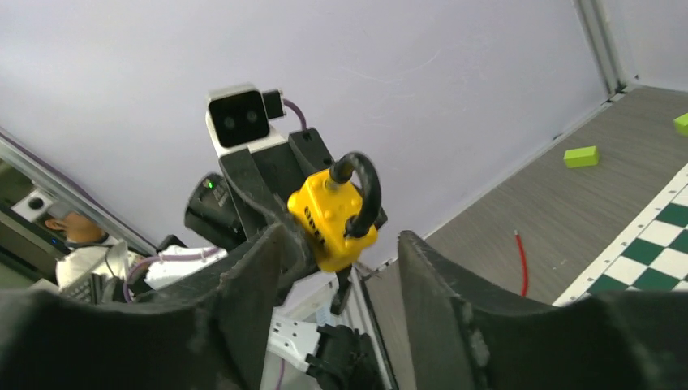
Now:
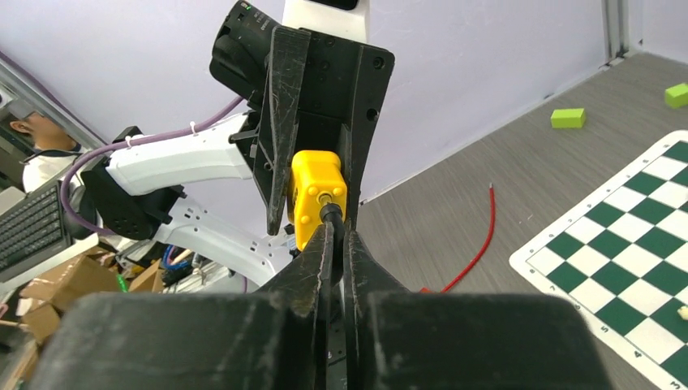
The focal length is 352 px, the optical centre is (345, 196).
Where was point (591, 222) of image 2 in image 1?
[631, 261]
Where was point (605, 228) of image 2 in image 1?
[647, 266]
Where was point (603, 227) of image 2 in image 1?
[644, 265]
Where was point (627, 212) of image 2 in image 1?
[667, 247]
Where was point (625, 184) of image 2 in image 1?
[656, 218]
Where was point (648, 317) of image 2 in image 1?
out of view
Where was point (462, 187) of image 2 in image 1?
[487, 237]
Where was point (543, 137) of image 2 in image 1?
[561, 178]
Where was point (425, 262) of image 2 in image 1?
hidden
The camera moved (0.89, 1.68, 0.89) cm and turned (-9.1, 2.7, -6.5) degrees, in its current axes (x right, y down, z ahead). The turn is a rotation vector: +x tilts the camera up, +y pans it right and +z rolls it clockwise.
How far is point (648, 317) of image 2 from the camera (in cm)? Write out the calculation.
Same point in image 1: out of view, so can't triangulate
Estimated depth ≈ 40.1 cm
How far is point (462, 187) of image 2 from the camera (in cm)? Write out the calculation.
Same point in image 1: (487, 237)
Lens distortion: small
With the camera's turn undone = (487, 237) rotated by (9.1, -2.7, 6.5) degrees = (465, 195)
Parallax in y = 195 - 187 = 8 px, too small to triangulate
Estimated depth ≈ 69.4 cm
